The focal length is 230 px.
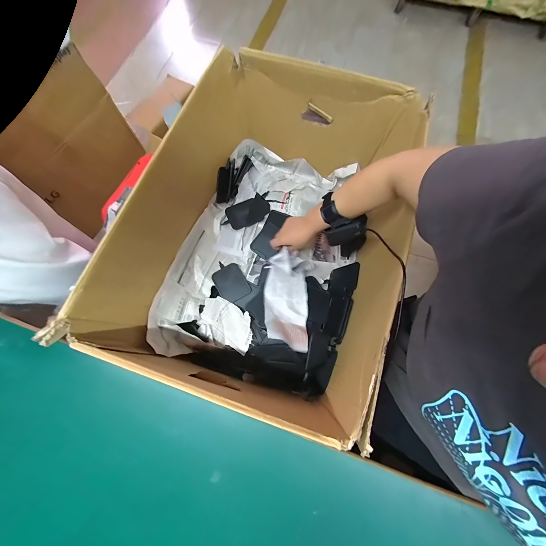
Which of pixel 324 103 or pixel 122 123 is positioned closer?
pixel 324 103

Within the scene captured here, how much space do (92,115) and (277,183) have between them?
885 millimetres

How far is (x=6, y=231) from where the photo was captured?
0.394m

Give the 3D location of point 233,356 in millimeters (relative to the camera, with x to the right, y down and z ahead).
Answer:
(-96, 202, 557)

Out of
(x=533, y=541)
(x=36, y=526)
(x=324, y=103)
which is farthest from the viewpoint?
(x=324, y=103)

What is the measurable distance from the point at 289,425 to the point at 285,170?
718 mm

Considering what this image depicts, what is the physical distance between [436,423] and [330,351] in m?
0.301

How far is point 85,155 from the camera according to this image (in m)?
0.997

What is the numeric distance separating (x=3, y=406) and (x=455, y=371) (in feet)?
1.928

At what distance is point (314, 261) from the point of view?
2.160ft

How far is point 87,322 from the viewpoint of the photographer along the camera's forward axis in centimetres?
35.5

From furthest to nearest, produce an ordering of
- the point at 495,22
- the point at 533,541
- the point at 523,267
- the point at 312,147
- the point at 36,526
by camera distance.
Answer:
1. the point at 495,22
2. the point at 312,147
3. the point at 36,526
4. the point at 533,541
5. the point at 523,267

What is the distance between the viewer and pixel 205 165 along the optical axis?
1.993 feet

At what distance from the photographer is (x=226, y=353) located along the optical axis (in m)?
0.555

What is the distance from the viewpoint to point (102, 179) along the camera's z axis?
1.080m

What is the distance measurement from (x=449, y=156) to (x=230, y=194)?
0.570 metres

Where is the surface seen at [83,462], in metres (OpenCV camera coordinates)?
(-0.277, 0.277, 0.335)

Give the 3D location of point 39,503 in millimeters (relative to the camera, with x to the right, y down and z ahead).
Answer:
(-306, 302, 301)

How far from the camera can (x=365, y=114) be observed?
0.528 metres

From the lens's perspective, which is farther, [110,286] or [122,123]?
[122,123]

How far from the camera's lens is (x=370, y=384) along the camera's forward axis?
294 mm

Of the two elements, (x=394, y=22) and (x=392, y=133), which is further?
(x=394, y=22)

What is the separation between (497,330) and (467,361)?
0.134 feet
